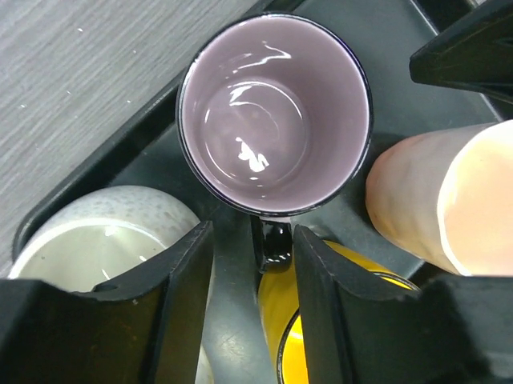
Along the tool axis, the black tray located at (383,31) sits beyond the tool tip by 15 cm.
The lateral shift required before the jaws line up with the black tray is 9 cm right.
